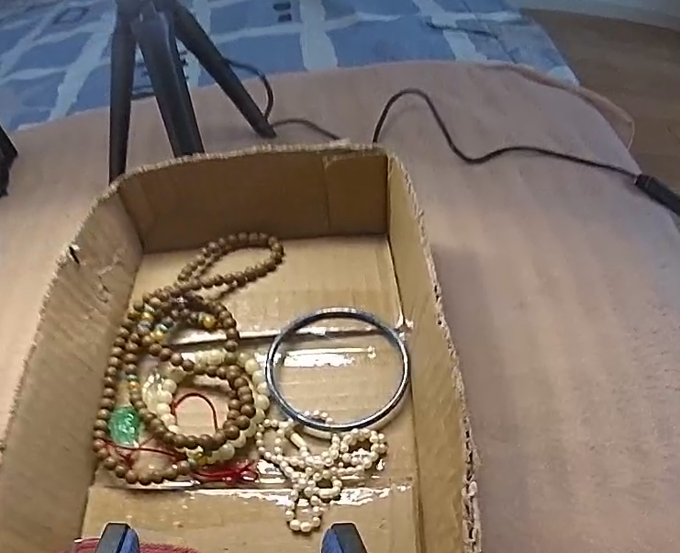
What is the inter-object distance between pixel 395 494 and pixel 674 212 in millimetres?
311

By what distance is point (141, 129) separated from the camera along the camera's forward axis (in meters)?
0.463

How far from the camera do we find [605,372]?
27.5cm

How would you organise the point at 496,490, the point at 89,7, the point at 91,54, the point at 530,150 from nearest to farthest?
1. the point at 496,490
2. the point at 530,150
3. the point at 91,54
4. the point at 89,7

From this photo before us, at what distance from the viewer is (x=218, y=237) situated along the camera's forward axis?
33.9cm

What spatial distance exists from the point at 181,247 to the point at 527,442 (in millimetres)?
229

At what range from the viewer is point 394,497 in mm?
225

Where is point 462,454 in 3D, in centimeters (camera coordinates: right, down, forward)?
(4.3, 5.8, 18.2)

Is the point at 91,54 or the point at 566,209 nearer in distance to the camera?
the point at 566,209

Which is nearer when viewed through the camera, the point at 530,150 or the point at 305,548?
the point at 305,548

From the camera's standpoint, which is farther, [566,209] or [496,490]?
[566,209]

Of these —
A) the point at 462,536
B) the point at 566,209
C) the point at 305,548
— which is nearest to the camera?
the point at 462,536

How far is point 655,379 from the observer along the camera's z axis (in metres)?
0.272

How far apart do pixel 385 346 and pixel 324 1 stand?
1.863ft

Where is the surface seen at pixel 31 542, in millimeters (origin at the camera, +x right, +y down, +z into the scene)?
(-123, 104, 183)

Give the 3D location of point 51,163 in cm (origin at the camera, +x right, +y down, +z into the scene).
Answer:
(-24.5, -10.9, 44.6)

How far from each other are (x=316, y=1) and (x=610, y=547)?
0.691 metres

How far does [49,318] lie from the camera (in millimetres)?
240

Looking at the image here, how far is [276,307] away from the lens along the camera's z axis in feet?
0.993

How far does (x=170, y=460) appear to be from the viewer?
0.245 m

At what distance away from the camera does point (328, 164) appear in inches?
12.23

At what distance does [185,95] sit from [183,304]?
12.7 centimetres

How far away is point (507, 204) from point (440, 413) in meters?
0.195
